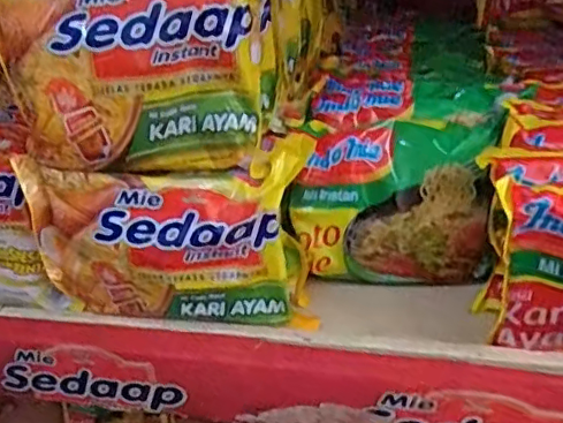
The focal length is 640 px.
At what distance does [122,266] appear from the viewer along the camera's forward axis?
0.339 m

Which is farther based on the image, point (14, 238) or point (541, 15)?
point (541, 15)

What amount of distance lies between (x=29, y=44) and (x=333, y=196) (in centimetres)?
18.1

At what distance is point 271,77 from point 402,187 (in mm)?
96

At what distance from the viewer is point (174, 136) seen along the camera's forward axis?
0.319 meters

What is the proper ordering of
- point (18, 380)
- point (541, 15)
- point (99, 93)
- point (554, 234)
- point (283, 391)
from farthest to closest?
point (541, 15), point (18, 380), point (283, 391), point (99, 93), point (554, 234)

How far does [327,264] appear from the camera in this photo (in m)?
0.380

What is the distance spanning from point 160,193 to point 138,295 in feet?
0.206

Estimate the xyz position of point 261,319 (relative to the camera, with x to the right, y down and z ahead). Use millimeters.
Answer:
(-11, 59, 348)

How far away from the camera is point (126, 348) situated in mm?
380

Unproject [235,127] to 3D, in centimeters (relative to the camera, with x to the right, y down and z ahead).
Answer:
(-2.2, -4.1, 31.2)

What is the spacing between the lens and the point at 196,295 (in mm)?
340

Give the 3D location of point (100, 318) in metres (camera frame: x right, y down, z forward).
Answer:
(-0.105, 0.062, 0.366)

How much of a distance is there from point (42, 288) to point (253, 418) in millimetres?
151

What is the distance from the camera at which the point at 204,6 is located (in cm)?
29.2

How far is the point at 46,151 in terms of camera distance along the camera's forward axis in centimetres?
32.9

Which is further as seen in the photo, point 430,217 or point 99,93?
point 430,217

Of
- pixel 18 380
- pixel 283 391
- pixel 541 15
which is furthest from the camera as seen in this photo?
pixel 541 15

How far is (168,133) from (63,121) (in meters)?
0.053

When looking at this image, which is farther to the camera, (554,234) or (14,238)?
(14,238)

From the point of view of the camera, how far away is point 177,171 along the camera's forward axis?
0.327m

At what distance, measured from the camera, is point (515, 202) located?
0.281m

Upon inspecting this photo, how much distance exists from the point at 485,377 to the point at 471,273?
76 millimetres
